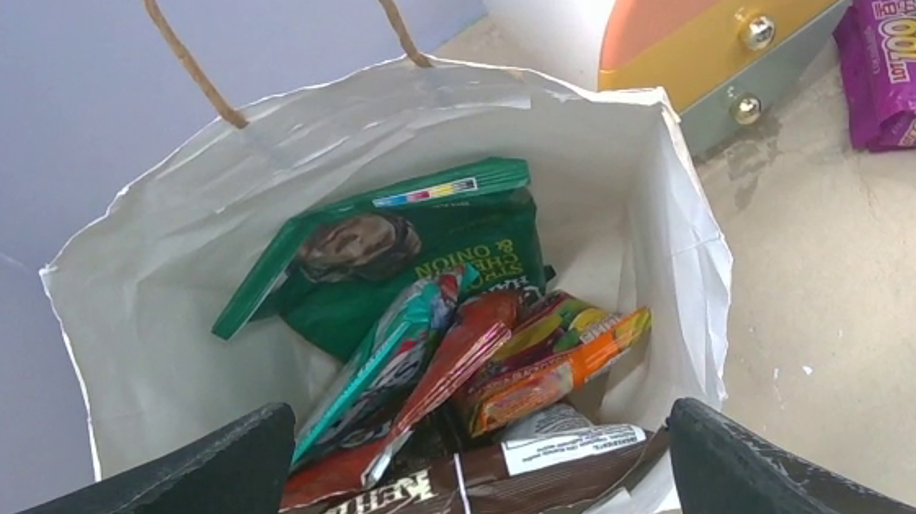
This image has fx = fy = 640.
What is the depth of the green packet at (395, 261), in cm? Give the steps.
Real size ≈ 21.4 cm
Opposite edges: (216, 321), (534, 216)
Size in the image = √((534 - 216)² + (321 - 216)²) = 335 px
Distance = focal length · real size / size in the image = 640 · 21.4 / 335 = 40.9 cm
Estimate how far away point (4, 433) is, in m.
0.47
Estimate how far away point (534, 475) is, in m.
0.27
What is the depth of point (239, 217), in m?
0.31
